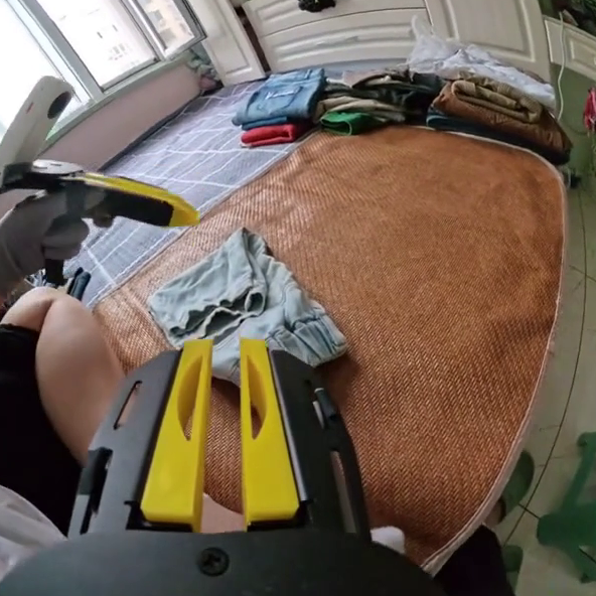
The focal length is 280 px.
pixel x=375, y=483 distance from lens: 213 millimetres.
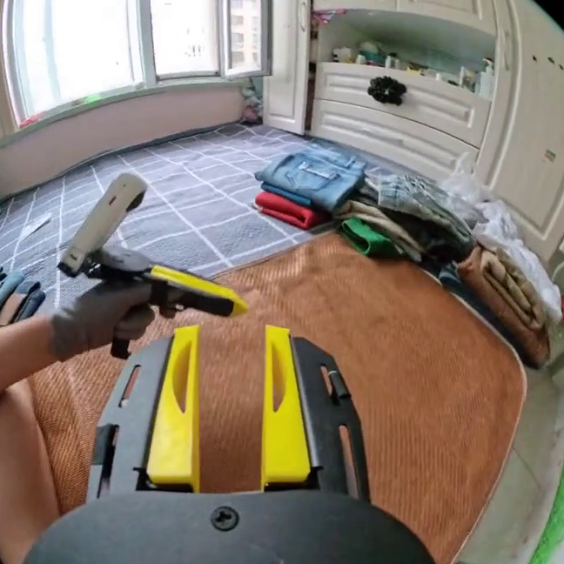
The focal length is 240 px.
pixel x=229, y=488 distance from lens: 215 millimetres.
